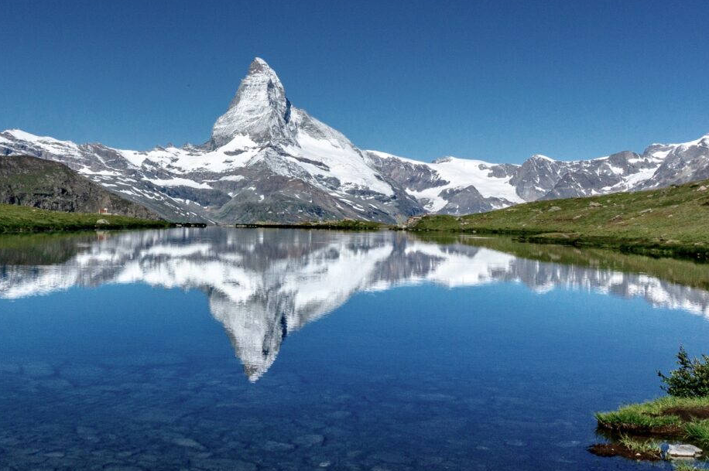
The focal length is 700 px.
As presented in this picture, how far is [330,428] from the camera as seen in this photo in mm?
25706

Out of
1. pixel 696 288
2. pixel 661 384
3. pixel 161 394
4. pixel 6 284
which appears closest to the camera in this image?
pixel 161 394

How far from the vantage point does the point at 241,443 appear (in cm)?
2321

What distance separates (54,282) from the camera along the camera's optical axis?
2634 inches

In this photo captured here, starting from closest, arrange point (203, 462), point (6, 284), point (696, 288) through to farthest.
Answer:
1. point (203, 462)
2. point (6, 284)
3. point (696, 288)

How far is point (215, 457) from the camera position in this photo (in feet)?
71.1

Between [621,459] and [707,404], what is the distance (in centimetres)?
647

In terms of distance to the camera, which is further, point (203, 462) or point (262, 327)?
point (262, 327)

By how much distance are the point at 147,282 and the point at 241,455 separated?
180 feet

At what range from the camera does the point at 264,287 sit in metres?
73.0

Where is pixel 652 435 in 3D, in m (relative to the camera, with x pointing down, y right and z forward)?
(6.61, 9.66, 26.38)

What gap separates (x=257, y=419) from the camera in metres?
26.0

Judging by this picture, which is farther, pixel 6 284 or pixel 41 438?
pixel 6 284

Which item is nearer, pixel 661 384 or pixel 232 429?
pixel 232 429

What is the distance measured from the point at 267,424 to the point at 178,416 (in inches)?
134

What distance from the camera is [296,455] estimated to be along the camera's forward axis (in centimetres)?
2250

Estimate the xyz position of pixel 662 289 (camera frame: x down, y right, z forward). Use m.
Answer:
(4.97, 29.09, 75.27)

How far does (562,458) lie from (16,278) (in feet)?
199

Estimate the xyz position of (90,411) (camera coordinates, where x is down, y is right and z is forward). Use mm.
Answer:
(6622, -9994, 25599)

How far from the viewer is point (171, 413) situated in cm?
2626

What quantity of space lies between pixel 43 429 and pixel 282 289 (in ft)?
158

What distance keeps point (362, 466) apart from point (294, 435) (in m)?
3.47

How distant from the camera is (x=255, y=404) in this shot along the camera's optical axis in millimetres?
27990
